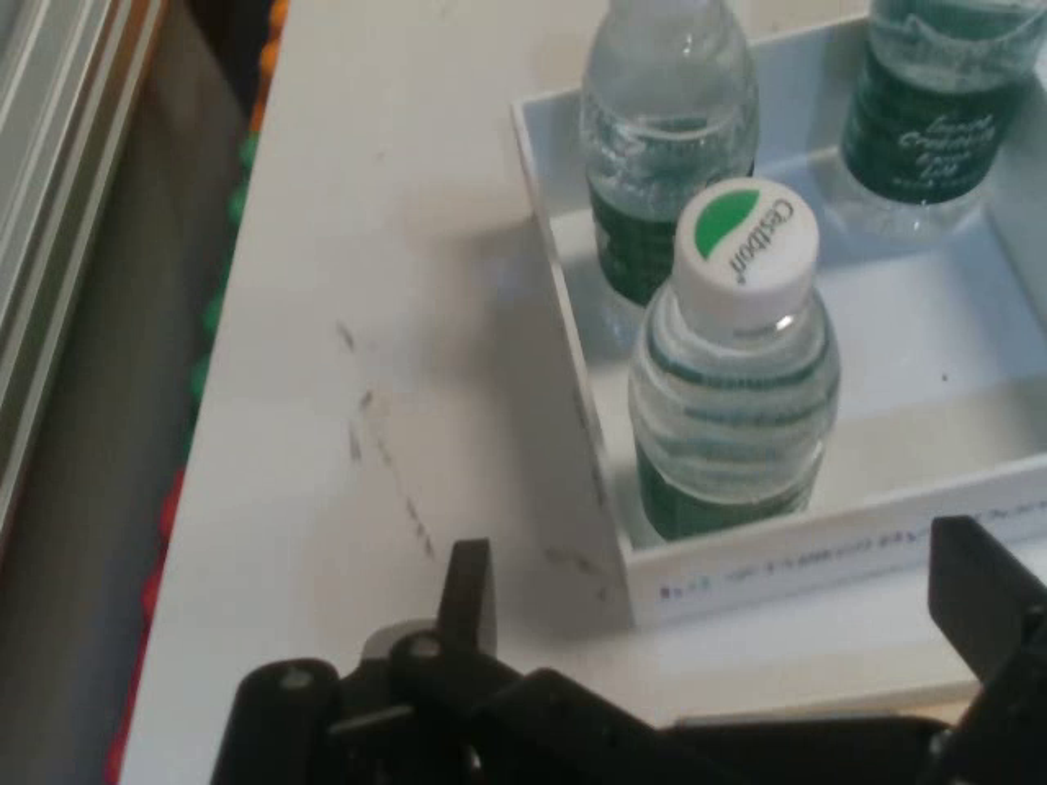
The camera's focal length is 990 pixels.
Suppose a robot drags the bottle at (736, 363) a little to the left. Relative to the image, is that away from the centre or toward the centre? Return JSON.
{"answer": "toward the centre"}
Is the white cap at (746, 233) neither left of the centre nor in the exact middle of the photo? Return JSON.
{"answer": "yes"}
